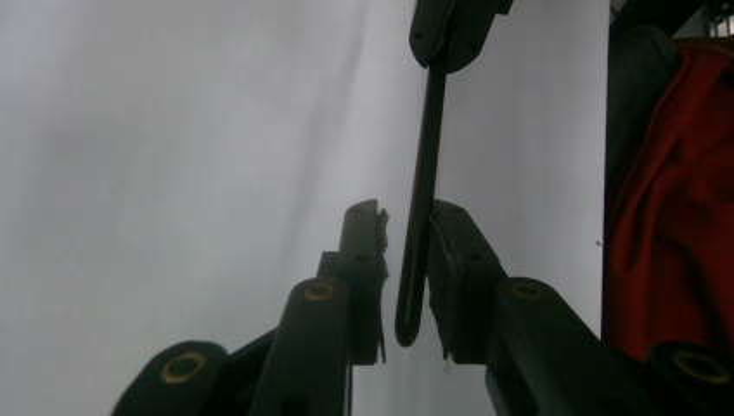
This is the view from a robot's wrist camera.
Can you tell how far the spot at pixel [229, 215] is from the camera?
approx. 155 millimeters
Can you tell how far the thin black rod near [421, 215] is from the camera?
approx. 98 millimeters
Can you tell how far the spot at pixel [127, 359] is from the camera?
approx. 138 millimeters
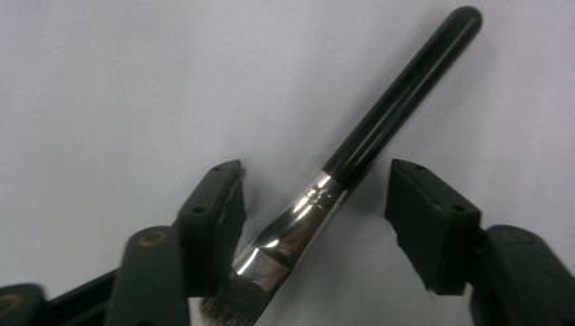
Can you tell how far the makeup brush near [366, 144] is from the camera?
approx. 99 millimeters
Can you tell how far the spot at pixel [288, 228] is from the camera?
approx. 99 millimeters
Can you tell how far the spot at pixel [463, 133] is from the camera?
approx. 109 millimeters
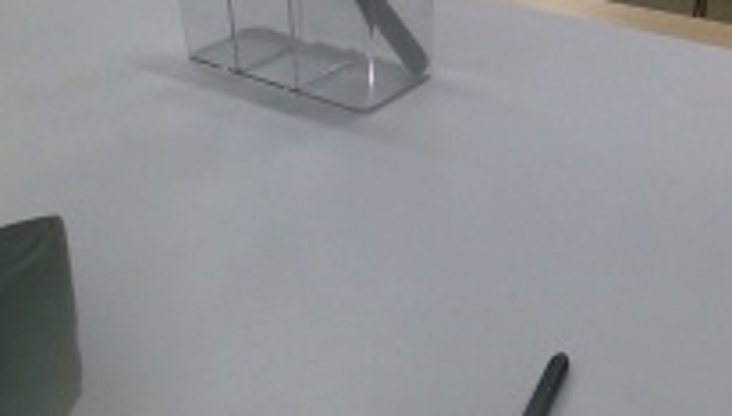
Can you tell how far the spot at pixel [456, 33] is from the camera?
approx. 439 millimeters
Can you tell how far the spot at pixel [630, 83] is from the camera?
approx. 378 millimeters
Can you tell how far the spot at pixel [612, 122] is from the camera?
approx. 342 millimeters
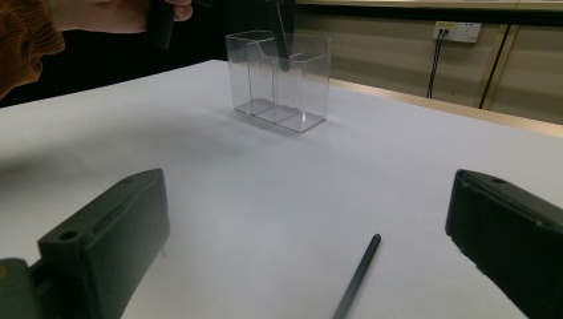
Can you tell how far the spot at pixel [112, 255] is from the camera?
approx. 61 millimeters
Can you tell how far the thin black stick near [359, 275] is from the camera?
approx. 177 millimeters
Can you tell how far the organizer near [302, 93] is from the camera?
approx. 320 millimeters
